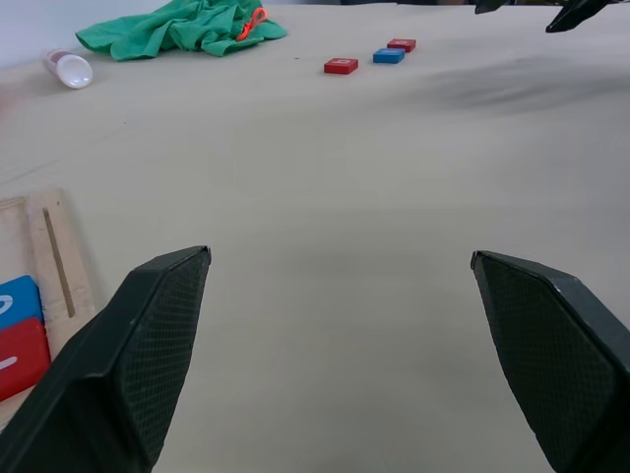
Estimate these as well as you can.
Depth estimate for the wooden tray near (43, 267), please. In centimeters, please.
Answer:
18.0cm
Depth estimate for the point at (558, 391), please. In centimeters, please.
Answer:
6.8cm
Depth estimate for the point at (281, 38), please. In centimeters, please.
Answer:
56.0cm
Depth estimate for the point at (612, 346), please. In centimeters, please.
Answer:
6.0cm
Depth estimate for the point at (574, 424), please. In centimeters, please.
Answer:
6.4cm
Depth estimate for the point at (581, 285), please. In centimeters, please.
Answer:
7.5cm
